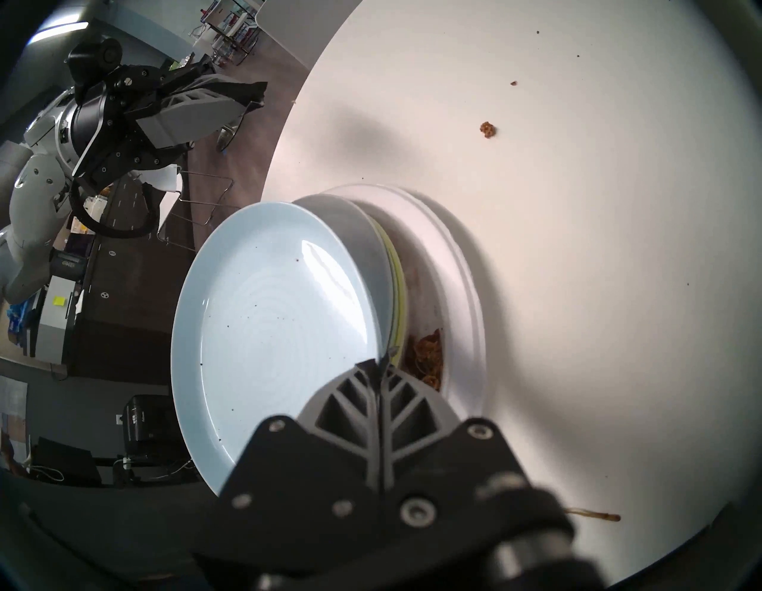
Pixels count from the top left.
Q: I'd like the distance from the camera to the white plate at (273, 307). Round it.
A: Roughly 19 cm.
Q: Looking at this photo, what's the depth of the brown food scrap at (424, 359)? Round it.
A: Roughly 16 cm.
